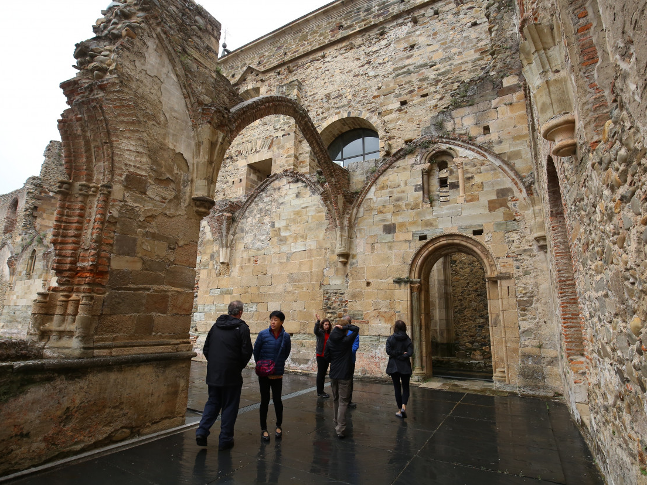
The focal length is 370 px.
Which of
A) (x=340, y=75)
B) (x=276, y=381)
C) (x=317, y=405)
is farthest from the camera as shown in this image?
(x=340, y=75)

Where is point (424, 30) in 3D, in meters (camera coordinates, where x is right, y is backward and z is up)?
(3.16, -11.53, 6.67)

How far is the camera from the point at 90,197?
4.04 m

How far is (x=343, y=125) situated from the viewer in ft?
42.3

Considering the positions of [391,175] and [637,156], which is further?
[391,175]

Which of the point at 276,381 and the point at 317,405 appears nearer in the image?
the point at 276,381

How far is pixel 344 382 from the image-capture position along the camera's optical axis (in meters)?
4.07

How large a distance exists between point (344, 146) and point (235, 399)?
10.8 metres

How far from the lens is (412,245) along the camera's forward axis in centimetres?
792

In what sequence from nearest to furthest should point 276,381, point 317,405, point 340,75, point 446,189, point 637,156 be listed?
point 637,156 < point 276,381 < point 317,405 < point 446,189 < point 340,75

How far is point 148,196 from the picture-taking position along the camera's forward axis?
14.3 ft

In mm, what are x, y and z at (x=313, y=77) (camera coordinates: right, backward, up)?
(-357, -13539, 6091)

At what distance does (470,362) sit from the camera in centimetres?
1011

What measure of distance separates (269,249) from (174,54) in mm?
5760

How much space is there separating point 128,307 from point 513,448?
4.34 m

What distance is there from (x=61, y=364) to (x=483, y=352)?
10592 millimetres

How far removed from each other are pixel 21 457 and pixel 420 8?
13.9 metres

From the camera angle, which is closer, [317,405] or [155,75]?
[155,75]

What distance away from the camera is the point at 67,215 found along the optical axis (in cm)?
400

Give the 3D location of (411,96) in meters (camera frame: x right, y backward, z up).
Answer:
(2.68, -11.21, 4.46)

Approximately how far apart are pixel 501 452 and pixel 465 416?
135cm

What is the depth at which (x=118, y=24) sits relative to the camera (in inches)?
176

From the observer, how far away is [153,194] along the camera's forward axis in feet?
14.5
